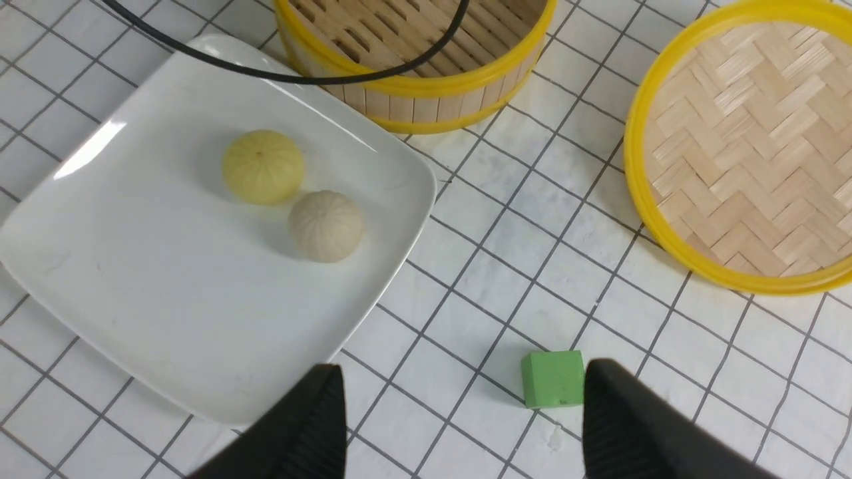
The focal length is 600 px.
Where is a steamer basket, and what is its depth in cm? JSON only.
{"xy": [347, 37], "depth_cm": 47.7}
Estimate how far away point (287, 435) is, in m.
0.088
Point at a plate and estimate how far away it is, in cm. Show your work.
Location: (161, 265)
Opposite edges: (113, 360), (324, 91)
Apparent span = √((324 − 113)² + (360 − 91)²) = 342 px
Actual span ≈ 24.3 cm
Depth = focal length × actual span ÷ apparent span = 600 × 24.3 ÷ 342 = 42.6 cm
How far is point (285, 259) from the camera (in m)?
0.437
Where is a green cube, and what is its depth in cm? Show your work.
Location: (551, 370)
Opposite edges: (551, 352), (556, 406)
Apparent span = √((556 − 551)² + (406 − 352)²) = 54 px
Actual span ≈ 3.4 cm
Depth = focal length × actual span ÷ apparent span = 600 × 3.4 ÷ 54 = 37.8 cm
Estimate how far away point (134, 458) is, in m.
0.389
